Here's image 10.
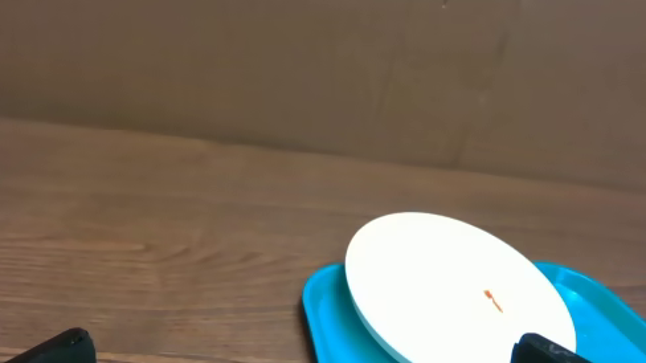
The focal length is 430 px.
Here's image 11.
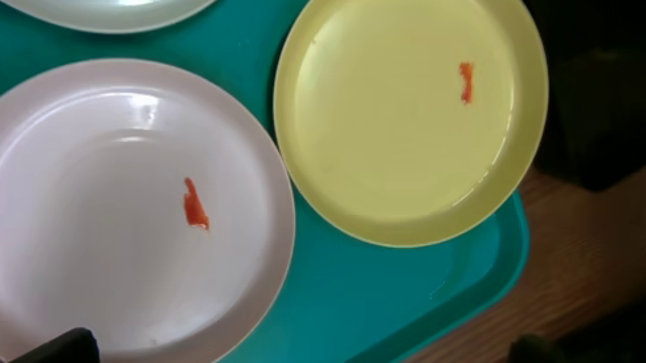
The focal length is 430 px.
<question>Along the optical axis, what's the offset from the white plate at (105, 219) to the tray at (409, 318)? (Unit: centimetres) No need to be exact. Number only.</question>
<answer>9</answer>
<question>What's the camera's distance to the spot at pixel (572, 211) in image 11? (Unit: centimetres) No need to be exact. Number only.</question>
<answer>37</answer>
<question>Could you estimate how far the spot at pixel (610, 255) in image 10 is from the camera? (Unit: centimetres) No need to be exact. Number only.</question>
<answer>52</answer>
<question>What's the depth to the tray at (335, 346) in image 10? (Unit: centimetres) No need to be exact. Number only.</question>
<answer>31</answer>
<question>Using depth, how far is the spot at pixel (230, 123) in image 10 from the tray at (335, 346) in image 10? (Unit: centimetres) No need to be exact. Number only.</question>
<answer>38</answer>
